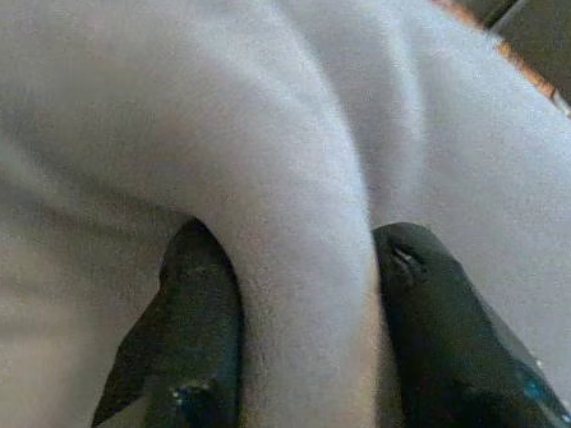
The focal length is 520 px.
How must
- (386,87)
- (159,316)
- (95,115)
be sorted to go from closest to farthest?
(159,316) < (95,115) < (386,87)

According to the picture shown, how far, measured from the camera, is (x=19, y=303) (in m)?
0.104

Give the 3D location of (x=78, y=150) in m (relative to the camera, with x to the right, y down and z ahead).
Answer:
(-0.037, -0.011, 0.091)

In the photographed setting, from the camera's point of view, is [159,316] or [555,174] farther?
[555,174]

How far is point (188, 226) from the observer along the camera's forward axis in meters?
0.080

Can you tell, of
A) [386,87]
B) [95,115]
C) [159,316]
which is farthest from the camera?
[386,87]

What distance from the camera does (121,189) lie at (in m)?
0.091

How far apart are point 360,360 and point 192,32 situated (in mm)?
60

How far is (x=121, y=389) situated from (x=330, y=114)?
5.3cm

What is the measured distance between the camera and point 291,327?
6.7cm

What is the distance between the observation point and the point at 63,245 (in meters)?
0.102

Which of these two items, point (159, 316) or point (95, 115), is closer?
point (159, 316)

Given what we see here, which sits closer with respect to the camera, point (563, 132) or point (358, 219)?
point (358, 219)

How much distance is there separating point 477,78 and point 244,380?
3.78 inches

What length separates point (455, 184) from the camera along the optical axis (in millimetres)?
114

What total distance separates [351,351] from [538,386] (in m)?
0.022

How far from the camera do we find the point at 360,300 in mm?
71

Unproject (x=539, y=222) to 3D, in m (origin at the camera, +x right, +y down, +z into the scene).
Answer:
(0.054, 0.002, 0.114)

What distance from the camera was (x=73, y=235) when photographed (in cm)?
10.1

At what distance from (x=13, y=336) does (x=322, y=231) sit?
2.82 inches

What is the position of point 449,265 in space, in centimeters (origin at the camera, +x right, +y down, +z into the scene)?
(2.4, 0.7, 7.6)

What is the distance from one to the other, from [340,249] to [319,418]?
0.022m

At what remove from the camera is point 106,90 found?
0.086 m
